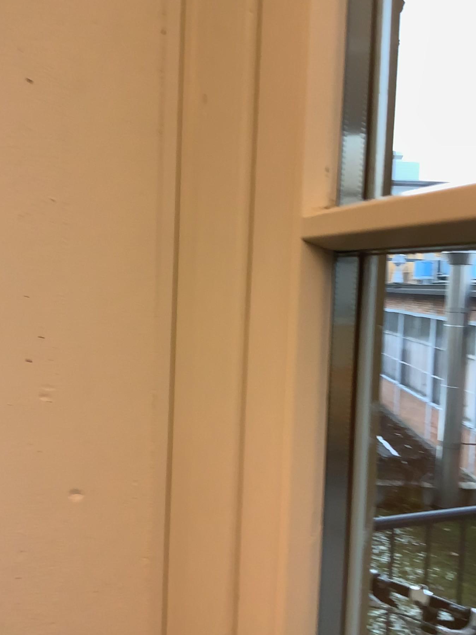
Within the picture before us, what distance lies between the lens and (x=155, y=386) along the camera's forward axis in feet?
2.05

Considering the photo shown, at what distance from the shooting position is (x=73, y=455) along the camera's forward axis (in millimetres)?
595

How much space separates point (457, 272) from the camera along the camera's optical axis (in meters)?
0.78

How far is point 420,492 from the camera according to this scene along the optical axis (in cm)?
79

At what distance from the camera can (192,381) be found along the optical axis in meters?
0.58

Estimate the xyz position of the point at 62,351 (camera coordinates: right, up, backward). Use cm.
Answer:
(-18, -4, -58)

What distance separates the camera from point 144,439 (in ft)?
2.05

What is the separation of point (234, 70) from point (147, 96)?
0.14m

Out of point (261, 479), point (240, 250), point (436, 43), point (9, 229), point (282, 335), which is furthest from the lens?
point (436, 43)

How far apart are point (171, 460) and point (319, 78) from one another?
0.42m

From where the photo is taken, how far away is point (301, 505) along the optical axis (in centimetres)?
41

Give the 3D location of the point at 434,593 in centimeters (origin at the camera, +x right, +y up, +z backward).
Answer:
(28, -39, -81)

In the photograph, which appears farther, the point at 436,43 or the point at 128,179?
the point at 436,43

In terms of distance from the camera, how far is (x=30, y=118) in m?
0.56

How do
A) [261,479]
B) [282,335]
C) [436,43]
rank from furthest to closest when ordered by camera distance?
[436,43] → [261,479] → [282,335]

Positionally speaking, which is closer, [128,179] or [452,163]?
[128,179]

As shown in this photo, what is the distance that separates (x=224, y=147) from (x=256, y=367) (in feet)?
0.66

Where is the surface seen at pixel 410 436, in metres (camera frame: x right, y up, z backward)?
(0.23, -0.16, -0.77)

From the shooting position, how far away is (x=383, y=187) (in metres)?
0.48

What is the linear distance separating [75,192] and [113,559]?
0.39 metres

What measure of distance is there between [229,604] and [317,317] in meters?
0.27

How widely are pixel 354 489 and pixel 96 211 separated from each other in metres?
0.37

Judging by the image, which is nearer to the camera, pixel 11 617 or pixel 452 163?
pixel 11 617
